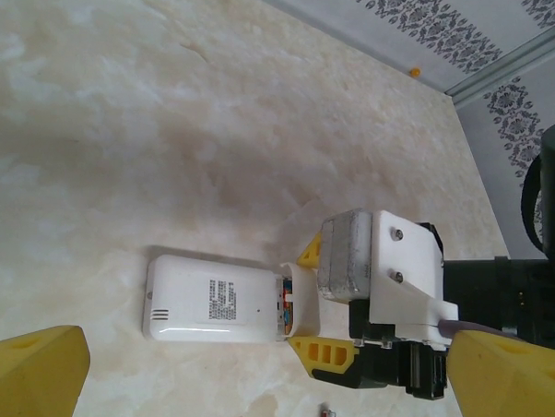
The distance between the lens and point (358, 16) is 55.0 centimeters.
In this photo, of point (424, 281) and the white remote at pixel (211, 299), the more distant one is the white remote at pixel (211, 299).
Of point (327, 413) and point (112, 340), the one farther from the camera is point (327, 413).
Taking depth into account, point (287, 416) and the white remote at pixel (211, 299) are 10.8 centimeters apart.
Comparing how far point (198, 299) and point (422, 367) are from the camera, the nearer is point (422, 367).
Point (287, 416) sits 26.2 centimeters from the camera.
